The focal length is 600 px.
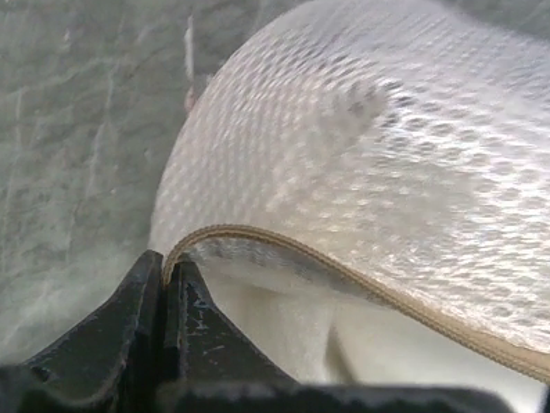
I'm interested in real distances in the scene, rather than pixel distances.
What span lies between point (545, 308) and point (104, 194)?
0.152 metres

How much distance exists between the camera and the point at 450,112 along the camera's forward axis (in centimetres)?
12.8

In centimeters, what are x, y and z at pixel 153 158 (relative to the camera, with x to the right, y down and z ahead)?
(-4.8, -1.9, 22.8)

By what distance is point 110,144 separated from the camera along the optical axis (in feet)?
0.713

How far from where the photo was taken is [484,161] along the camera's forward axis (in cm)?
12.4

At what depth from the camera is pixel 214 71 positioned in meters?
0.238

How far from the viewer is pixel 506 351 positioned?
4.68 inches

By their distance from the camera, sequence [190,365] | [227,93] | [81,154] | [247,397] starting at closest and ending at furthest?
[247,397]
[190,365]
[227,93]
[81,154]

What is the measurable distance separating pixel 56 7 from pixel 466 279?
0.528 feet

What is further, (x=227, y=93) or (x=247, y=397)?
(x=227, y=93)

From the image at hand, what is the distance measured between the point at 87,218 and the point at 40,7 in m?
0.077

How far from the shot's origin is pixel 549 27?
1.159 feet

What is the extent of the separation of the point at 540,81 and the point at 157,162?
0.137 m

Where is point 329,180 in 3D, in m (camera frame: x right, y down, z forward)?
(0.011, -0.005, 0.129)

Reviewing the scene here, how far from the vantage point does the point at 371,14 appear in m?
0.162

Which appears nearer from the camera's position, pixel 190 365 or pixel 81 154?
pixel 190 365

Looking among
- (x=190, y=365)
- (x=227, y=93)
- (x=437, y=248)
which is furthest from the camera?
(x=227, y=93)

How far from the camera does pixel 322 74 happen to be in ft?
0.457

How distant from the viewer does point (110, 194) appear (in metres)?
0.220

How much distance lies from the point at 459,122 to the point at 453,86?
11 mm

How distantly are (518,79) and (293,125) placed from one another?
5.2cm

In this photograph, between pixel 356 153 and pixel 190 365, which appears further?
pixel 356 153

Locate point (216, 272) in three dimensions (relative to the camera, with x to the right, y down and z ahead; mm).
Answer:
(-14, 15, 139)
